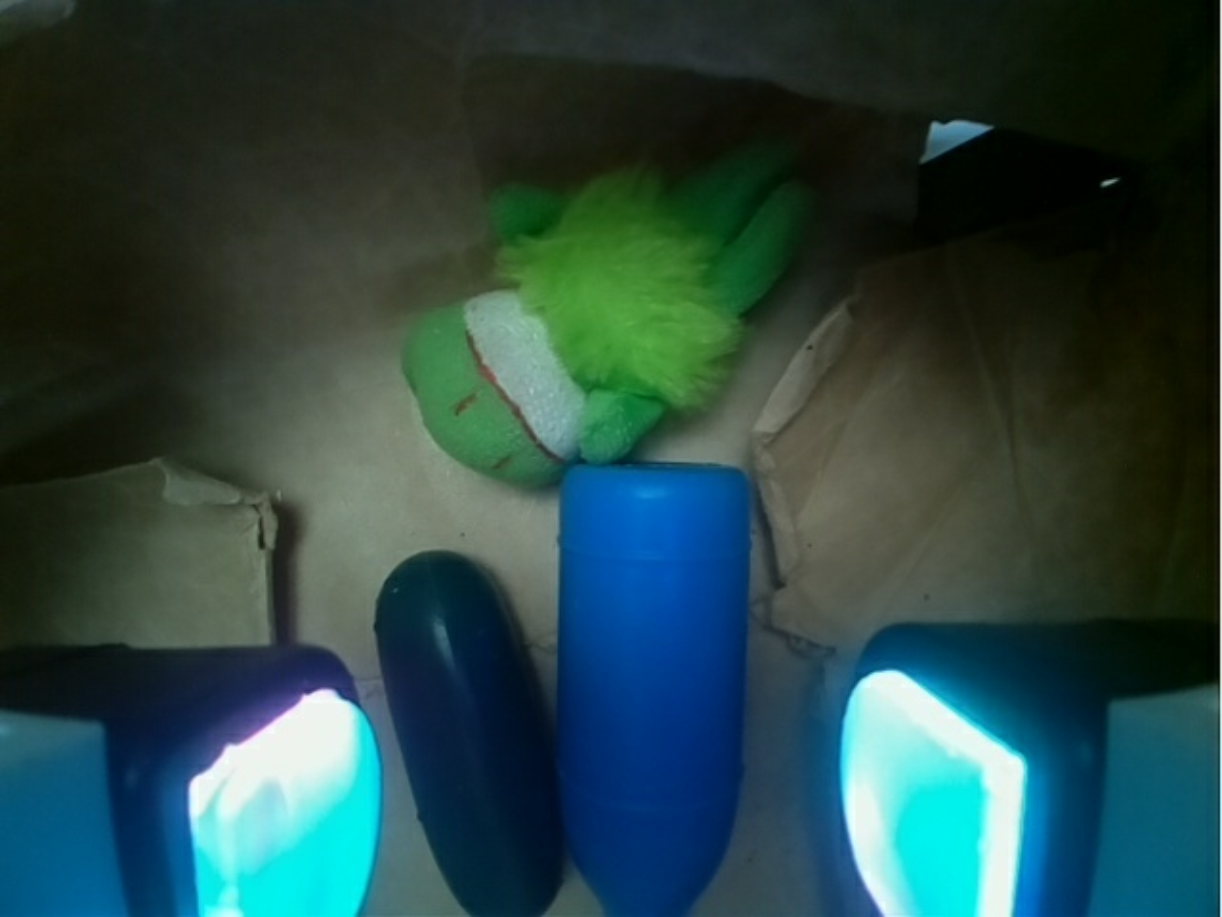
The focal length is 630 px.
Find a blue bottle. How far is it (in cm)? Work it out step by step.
Position in the image: (655, 535)
Opposite edges: (559, 688), (744, 692)
Span in pixels = sqrt((744 - 559)^2 + (692 - 688)^2) = 185 px
Actual span: about 3.1 cm
Distance from the camera = focal length * actual span / span in pixels = 630 * 3.1 / 185 = 10.6 cm
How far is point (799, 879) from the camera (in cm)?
12.6
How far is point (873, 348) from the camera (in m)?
0.121
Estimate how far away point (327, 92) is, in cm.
8.8
